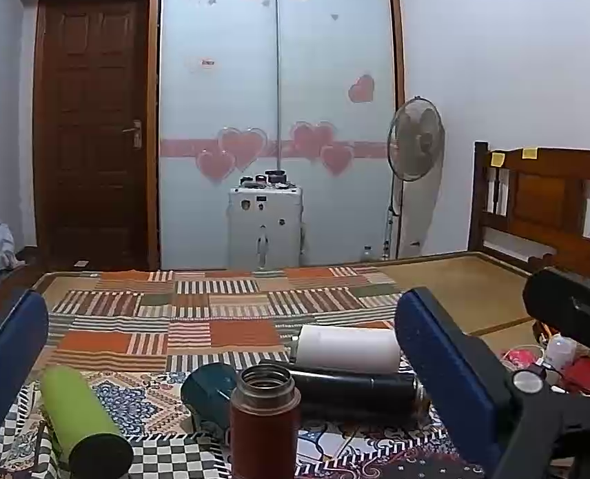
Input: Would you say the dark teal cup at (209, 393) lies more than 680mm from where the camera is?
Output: No
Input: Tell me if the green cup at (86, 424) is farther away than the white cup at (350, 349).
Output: No
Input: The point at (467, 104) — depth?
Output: 194.4cm
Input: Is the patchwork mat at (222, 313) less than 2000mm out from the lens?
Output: Yes
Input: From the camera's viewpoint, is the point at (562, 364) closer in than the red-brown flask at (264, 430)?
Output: No
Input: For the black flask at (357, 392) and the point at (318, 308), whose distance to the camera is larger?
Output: The point at (318, 308)
